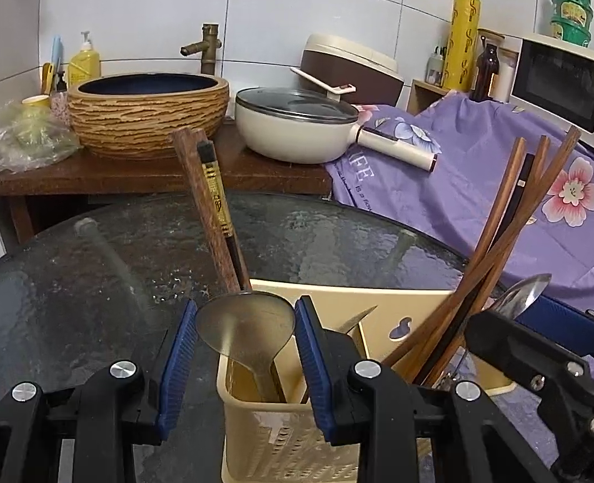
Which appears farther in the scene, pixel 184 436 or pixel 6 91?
pixel 6 91

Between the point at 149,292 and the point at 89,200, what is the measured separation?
0.405m

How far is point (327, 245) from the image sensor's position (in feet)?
1.637

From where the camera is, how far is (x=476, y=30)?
0.868 metres

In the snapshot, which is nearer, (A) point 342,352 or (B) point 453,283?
(A) point 342,352

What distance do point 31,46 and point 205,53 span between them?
1.783ft

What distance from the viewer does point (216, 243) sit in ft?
0.446

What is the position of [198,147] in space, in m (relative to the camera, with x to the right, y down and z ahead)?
(-0.037, -0.036, 0.121)

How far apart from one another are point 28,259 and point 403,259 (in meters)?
0.535

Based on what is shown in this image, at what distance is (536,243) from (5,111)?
1.179 meters

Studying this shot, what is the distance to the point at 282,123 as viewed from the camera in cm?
64.0

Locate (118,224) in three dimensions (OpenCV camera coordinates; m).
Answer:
(-0.262, -0.023, 0.453)

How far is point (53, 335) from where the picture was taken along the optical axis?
27.2cm

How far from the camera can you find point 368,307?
0.182 metres

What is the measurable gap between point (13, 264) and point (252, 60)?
0.886 meters

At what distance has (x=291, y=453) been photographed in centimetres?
14.8

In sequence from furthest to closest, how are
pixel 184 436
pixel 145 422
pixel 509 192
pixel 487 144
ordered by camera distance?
pixel 487 144
pixel 184 436
pixel 509 192
pixel 145 422

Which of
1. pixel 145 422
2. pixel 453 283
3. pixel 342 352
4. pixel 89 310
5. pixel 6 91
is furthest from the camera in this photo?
pixel 6 91

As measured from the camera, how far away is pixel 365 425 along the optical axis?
70 mm

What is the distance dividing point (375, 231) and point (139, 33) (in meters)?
0.858

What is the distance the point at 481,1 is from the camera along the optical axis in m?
0.893

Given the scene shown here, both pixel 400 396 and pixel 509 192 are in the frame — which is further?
pixel 509 192

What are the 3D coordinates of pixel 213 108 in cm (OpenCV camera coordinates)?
(-17.0, -27.6, 65.4)
